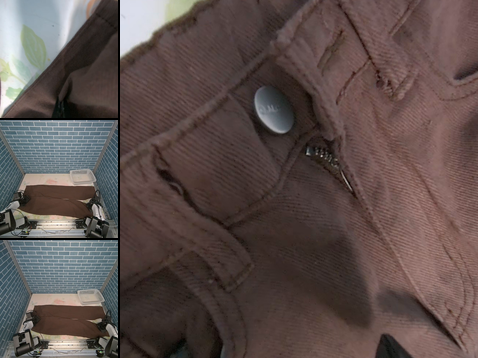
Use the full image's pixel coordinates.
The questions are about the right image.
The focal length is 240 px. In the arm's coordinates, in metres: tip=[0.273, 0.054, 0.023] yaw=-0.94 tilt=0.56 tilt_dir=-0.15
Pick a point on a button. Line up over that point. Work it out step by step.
Button: pixel (274, 109)
Going straight down, the gripper lands at: (282, 344)
Gap right in the image ~ -0.003 m
Gap up in the image ~ 0.083 m
Image right, in the arm's axes = (cos(yaw), sin(yaw)) = (cos(-0.94), sin(-0.94)) = (0.590, -0.808)
Image up, in the arm's axes = (-sin(yaw), cos(yaw)) = (0.808, 0.590)
Move = gap right * image right + gap up * image up = -0.003 * (0.590, -0.808) + 0.083 * (0.808, 0.590) = (0.065, 0.051) m
New position = tip + move = (0.273, 0.054) + (0.065, 0.051) = (0.338, 0.105) m
Length of the move = sqrt(0.065**2 + 0.051**2) = 0.083 m
Lined up to begin with (within 0.02 m)? 0.083 >= 0.02, so no
